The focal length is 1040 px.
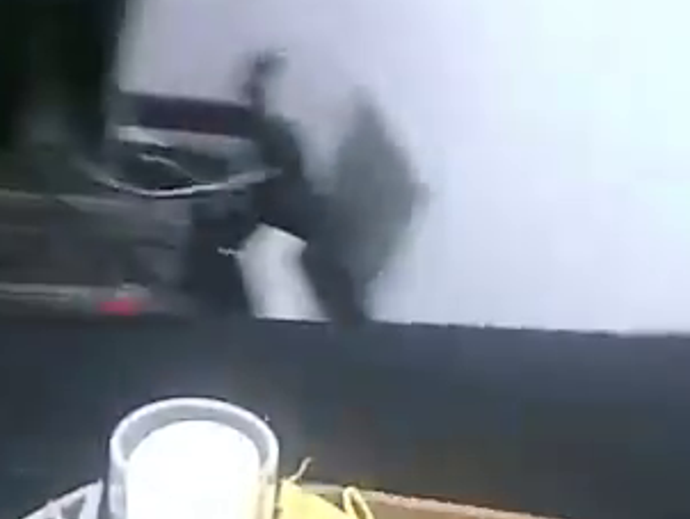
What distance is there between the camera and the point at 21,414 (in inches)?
20.40

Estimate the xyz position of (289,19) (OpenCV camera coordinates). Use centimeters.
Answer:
(-7.5, -31.7, 138.9)

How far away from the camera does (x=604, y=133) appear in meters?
0.947

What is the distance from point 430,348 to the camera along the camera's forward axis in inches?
26.02

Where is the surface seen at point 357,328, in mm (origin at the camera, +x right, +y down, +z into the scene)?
(8, 43, 655)

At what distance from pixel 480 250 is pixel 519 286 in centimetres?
6.7

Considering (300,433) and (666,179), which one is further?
(666,179)

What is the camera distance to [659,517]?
61.1 centimetres

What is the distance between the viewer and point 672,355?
733 mm

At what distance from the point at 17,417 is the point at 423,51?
29.74 inches

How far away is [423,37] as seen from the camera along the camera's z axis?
1.157m

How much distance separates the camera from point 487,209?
1089 mm

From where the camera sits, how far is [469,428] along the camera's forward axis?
2.030 feet

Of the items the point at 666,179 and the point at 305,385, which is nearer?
the point at 305,385

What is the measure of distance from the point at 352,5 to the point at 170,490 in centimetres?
119.0

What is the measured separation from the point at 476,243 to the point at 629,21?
282mm

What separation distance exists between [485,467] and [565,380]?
0.356ft

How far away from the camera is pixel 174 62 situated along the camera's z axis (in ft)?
5.054

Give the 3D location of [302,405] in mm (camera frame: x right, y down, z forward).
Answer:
(-24, 83, 588)

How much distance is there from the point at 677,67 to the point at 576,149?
12.7 cm

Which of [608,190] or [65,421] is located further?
[608,190]
